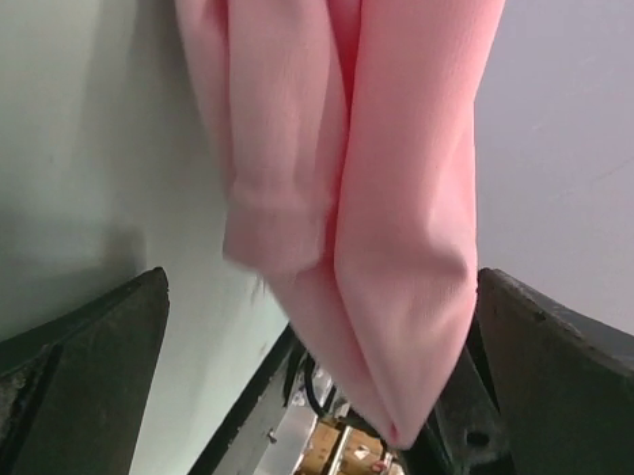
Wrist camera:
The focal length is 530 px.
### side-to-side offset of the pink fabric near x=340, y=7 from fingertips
0.6 centimeters right

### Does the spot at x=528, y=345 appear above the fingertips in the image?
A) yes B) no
B

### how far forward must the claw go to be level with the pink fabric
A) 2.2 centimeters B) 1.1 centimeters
A

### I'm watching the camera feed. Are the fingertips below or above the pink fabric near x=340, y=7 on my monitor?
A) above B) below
B

